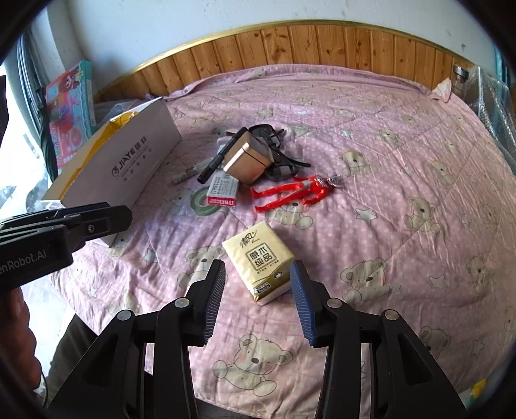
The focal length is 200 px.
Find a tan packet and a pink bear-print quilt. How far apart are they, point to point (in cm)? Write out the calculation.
Tan packet: at (262, 259), depth ≈ 16.8 cm
Pink bear-print quilt: at (416, 236), depth ≈ 17.9 cm
Offset across the image ≈ 18.7 cm
Depth offset = 17.9 - 16.8 = 1.1 cm
Distance = √(offset across the image² + depth offset²) = √(18.7² + 1.1²) = 18.7 cm
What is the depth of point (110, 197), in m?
0.27
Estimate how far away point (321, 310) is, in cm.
7.3
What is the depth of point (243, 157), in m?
0.25
